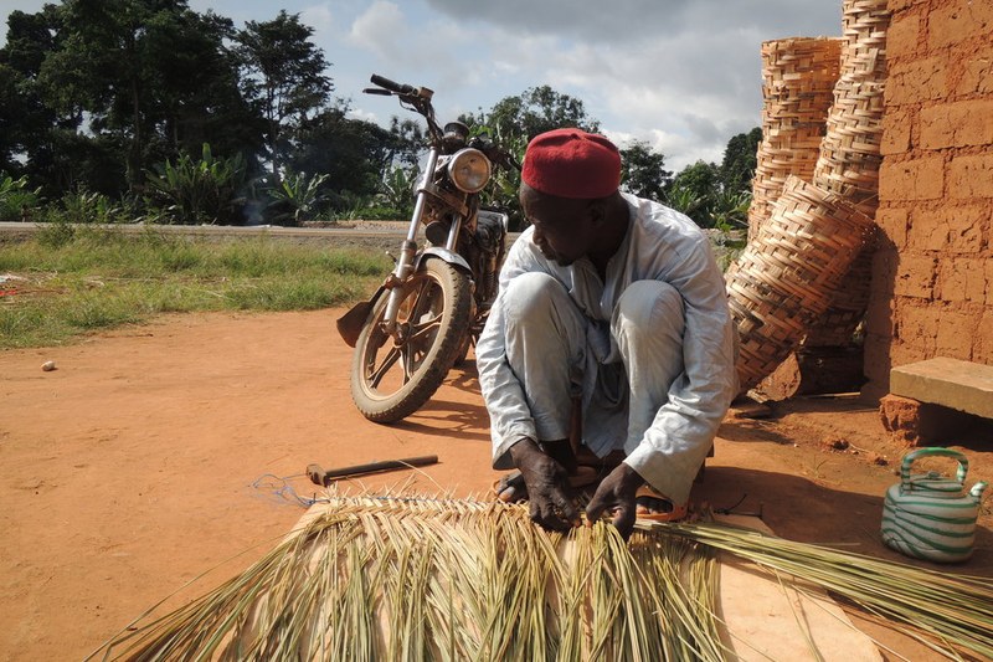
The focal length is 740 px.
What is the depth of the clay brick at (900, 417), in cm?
290.4
